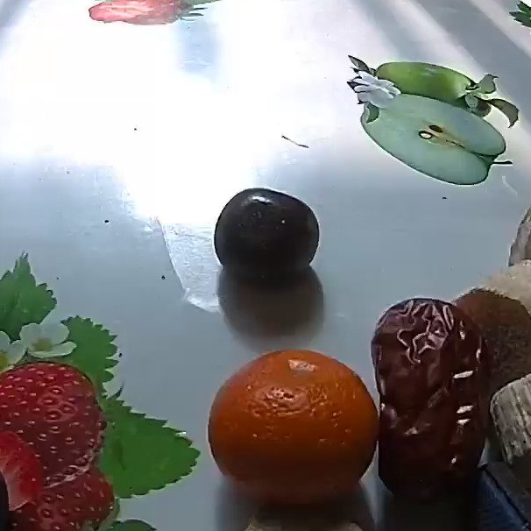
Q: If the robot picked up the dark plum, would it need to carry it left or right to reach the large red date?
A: right
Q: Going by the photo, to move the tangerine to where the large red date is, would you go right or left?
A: right
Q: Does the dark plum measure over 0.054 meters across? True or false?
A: false
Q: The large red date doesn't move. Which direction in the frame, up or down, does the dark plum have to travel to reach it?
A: down
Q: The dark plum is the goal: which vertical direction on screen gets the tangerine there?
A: up
